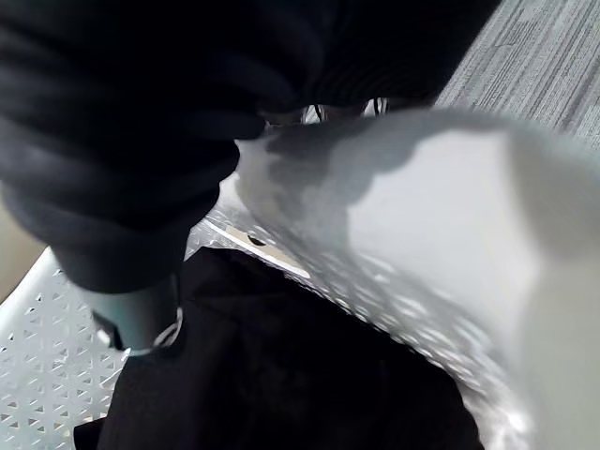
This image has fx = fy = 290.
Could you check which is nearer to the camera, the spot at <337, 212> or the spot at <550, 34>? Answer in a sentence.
The nearer to the camera, of the spot at <337, 212> and the spot at <550, 34>, is the spot at <337, 212>.

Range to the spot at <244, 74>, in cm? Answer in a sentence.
The distance between the lens and the spot at <244, 74> is 4.8 cm.

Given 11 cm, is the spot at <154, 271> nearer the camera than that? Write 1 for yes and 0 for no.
1

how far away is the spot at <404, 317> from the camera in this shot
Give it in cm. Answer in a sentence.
The estimated depth of the spot at <404, 317> from the camera is 8.4 cm.

